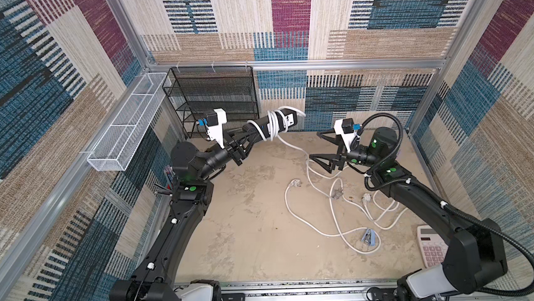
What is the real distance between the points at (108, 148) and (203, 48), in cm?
48.6
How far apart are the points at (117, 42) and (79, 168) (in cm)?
45.8
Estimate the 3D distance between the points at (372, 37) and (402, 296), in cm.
87.0
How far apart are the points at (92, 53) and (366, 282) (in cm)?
112.8
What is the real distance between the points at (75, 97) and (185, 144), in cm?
38.1
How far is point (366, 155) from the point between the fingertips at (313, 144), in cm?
15.6
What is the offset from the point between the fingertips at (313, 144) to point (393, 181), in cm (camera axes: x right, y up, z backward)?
18.7, -10.0, 12.3
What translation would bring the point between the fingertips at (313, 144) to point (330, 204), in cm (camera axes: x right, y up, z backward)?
8.6, -22.3, -20.8
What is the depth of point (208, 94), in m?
1.083
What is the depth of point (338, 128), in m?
0.625
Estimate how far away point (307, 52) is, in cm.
93.8
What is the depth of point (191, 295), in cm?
54.4
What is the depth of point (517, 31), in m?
0.676
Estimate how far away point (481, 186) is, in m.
0.823
